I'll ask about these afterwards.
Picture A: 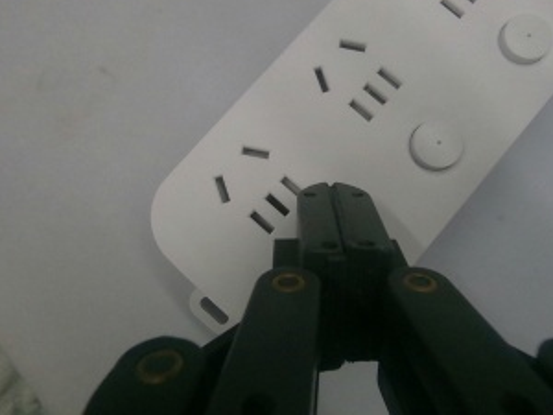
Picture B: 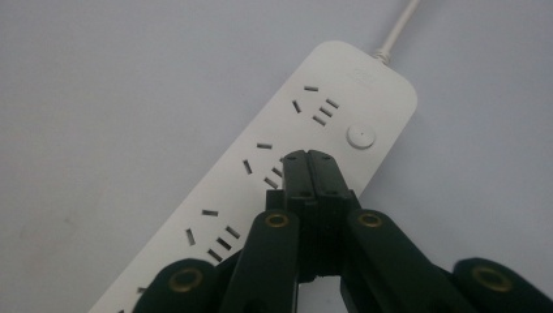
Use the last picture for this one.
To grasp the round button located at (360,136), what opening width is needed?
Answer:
About 1.4 cm
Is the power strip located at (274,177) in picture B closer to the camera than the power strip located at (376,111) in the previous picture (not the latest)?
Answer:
Nope
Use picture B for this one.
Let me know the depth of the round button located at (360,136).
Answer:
About 14.7 cm
